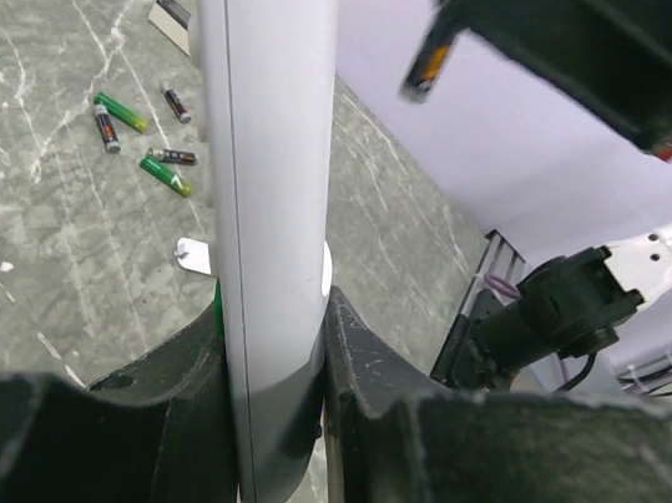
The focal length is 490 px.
The camera depth at the spot at (642, 248) is 44.1 centimetres.
The camera depth at the spot at (458, 47) is 70.9 centimetres.
The camera depth at the spot at (496, 126) is 72.9 centimetres.
